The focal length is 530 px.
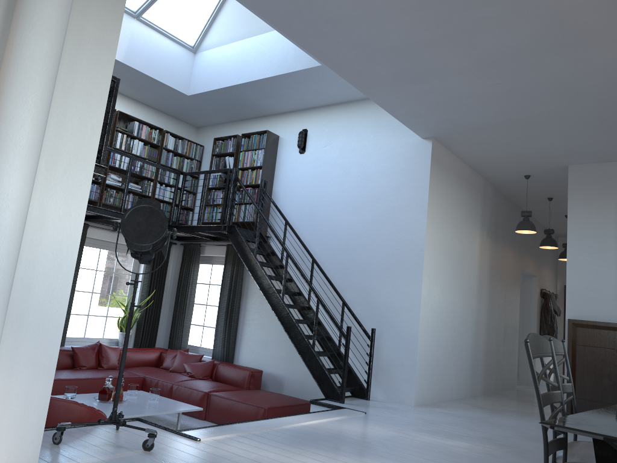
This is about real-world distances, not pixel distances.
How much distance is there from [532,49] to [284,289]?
388 cm

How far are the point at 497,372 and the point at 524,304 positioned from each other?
9.01ft

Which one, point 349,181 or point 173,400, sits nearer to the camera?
point 173,400

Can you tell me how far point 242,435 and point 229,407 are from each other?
2668 mm

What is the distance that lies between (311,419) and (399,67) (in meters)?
3.34

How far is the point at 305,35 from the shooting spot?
4.70 metres

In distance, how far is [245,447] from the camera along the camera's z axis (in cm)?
361

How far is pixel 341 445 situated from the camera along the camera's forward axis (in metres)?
3.96

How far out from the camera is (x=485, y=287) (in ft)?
27.5

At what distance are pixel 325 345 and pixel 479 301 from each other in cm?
277

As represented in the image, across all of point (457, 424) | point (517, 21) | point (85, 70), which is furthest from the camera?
point (457, 424)

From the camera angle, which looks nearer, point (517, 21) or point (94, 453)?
point (94, 453)

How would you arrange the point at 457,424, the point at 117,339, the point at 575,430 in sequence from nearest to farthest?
the point at 575,430, the point at 457,424, the point at 117,339

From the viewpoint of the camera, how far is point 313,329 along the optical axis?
697 centimetres

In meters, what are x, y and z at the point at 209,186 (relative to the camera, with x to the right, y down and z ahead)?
(-1.64, -0.39, 8.82)

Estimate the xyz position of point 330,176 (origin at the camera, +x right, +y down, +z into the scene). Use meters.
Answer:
(0.32, -0.49, 7.71)

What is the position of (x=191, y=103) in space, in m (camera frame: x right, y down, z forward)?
(-1.88, -1.71, 8.59)

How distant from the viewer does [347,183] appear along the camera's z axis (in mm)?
7510

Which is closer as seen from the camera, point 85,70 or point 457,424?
point 85,70

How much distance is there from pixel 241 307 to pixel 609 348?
5.00m

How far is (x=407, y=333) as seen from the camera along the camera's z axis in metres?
6.49

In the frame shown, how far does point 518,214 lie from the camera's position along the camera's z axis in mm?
9939

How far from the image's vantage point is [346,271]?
7.20 metres
